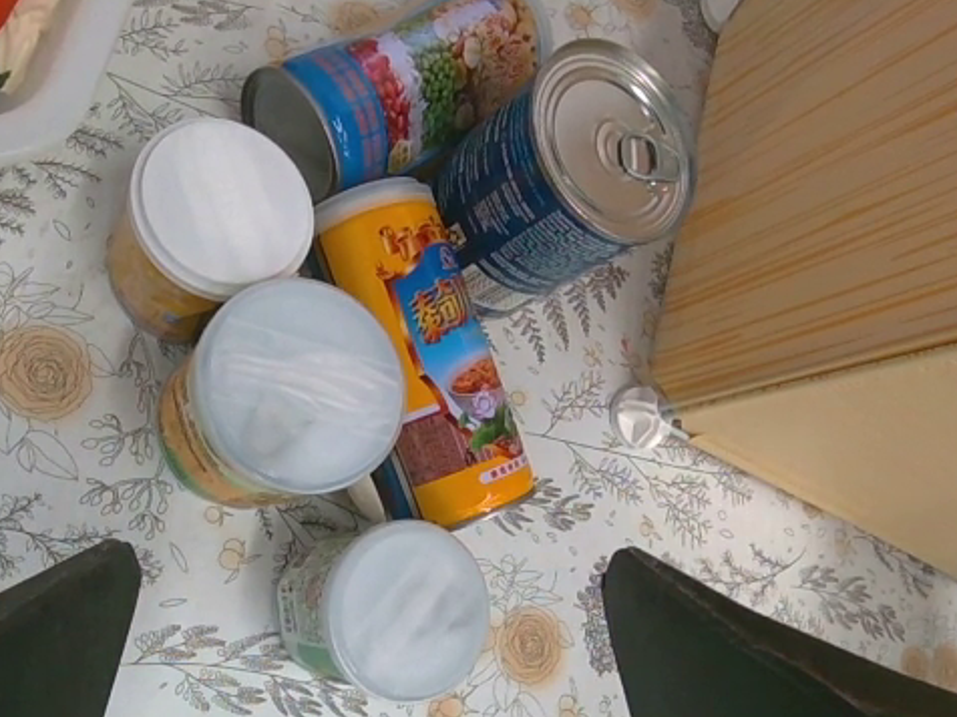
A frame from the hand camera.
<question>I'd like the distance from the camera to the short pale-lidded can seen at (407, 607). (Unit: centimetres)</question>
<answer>Approximately 28.9 centimetres</answer>
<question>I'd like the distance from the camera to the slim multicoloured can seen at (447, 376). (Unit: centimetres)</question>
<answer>Approximately 31.7 centimetres</answer>
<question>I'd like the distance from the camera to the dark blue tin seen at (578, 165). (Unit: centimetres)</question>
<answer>Approximately 30.4 centimetres</answer>
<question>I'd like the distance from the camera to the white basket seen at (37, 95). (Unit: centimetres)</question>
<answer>Approximately 22.0 centimetres</answer>
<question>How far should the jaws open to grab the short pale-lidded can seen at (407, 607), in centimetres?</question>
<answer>Approximately 8.8 centimetres</answer>
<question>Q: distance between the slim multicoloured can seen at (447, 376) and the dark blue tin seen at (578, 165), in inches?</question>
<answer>Approximately 3.8 inches</answer>
